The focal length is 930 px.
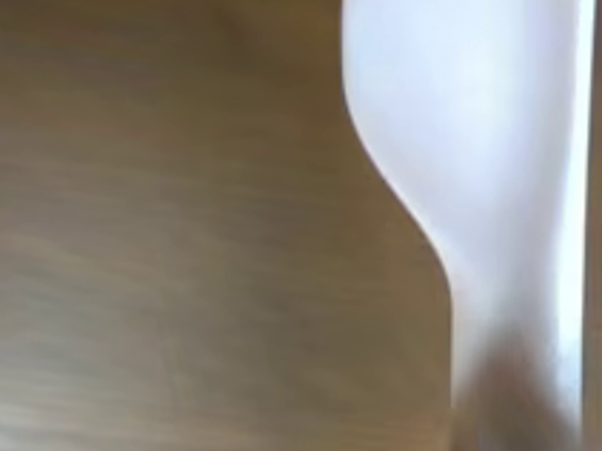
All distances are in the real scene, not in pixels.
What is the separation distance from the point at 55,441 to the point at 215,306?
1.31 inches

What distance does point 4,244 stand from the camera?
0.449 feet

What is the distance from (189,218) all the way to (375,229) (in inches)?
0.97

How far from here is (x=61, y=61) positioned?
12.6 centimetres

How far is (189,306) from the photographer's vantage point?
0.135m

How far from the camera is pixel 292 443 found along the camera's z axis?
5.52 inches

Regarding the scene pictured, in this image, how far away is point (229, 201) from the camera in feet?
0.421

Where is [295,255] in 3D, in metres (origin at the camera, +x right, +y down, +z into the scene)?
(0.000, 0.004, 0.129)

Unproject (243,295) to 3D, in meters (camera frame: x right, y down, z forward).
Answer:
(-0.007, 0.009, 0.133)

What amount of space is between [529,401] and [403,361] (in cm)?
3.9

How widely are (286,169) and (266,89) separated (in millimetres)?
11

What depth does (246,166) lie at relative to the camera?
126mm

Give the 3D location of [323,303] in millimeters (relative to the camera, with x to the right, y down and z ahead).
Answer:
(4, 11, 131)

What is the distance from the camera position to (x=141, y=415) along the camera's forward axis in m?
0.143

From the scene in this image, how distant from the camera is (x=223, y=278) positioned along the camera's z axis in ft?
0.435

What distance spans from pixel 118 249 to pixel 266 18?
1.50 inches

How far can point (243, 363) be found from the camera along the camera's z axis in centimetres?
13.7

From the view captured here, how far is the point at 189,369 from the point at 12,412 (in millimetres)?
27
